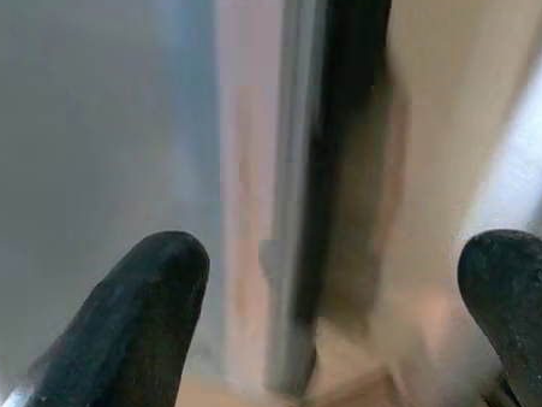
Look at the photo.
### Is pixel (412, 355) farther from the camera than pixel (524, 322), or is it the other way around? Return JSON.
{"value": "pixel (412, 355)"}

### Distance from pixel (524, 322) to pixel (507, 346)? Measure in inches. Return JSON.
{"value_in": 0.3}

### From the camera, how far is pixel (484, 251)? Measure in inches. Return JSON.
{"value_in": 3.5}

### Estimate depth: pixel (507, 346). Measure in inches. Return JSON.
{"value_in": 3.2}

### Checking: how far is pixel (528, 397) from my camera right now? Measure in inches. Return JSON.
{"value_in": 3.0}

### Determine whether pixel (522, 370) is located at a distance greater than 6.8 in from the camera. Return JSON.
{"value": false}

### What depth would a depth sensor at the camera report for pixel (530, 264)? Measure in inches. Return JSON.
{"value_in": 2.9}

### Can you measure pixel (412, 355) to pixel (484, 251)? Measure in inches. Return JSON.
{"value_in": 31.2}

